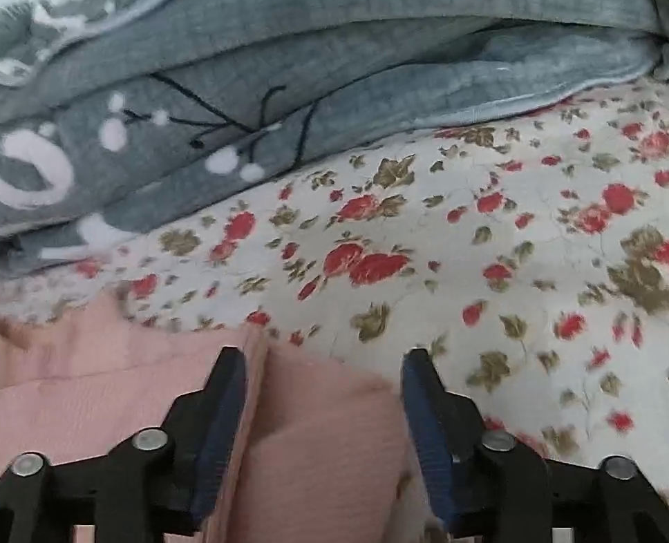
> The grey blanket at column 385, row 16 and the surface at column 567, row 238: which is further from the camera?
the grey blanket at column 385, row 16
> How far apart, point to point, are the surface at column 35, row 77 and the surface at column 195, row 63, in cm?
15.7 centimeters
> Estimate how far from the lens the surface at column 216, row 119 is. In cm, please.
23.7 centimeters
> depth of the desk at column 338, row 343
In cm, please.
I can't tell, because I don't see any desk.
